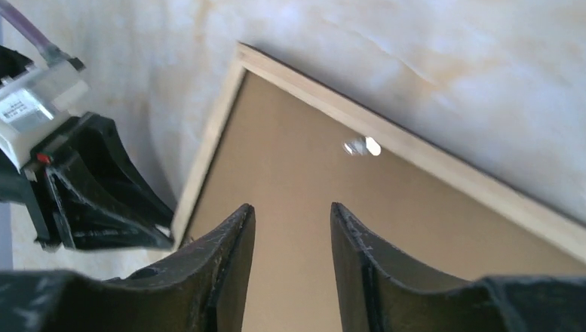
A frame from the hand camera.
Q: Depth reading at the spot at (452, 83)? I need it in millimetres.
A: 194
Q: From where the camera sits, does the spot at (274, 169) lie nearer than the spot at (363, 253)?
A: no
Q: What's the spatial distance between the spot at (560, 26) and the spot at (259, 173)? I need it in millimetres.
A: 214
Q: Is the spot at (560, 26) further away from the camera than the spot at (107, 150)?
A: no
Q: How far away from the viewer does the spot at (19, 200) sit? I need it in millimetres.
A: 256
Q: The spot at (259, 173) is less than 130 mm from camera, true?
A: no
